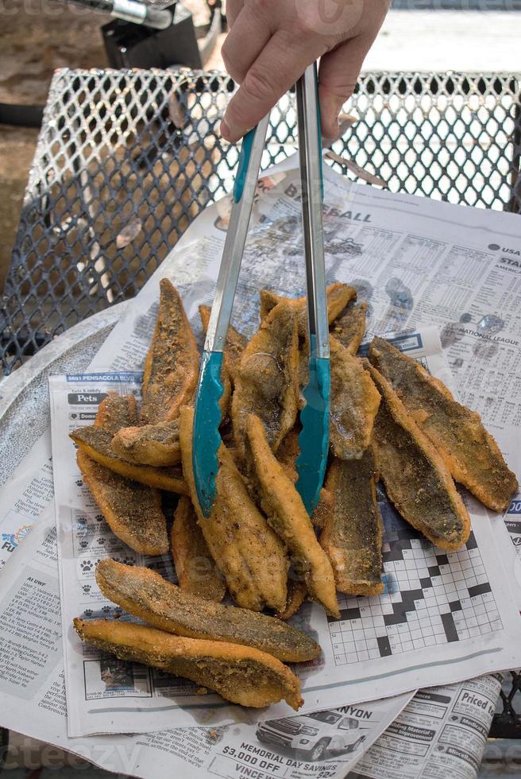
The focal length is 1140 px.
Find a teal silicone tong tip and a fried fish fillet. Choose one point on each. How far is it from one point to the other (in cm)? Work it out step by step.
Teal silicone tong tip: pixel (314, 432), depth ~ 67.2 cm
Fried fish fillet: pixel (199, 661), depth ~ 62.8 cm
Difference across the image ~ 14.1 cm
Depth difference = 67.2 - 62.8 = 4.4 cm
Straight-line distance = sqrt(difference across the image**2 + depth difference**2) = sqrt(14.1**2 + 4.4**2) = 14.8 cm
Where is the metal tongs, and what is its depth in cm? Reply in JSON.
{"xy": [316, 308], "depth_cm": 65.7}
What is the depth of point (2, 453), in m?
0.78
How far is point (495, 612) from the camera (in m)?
0.68
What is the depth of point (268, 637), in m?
0.65
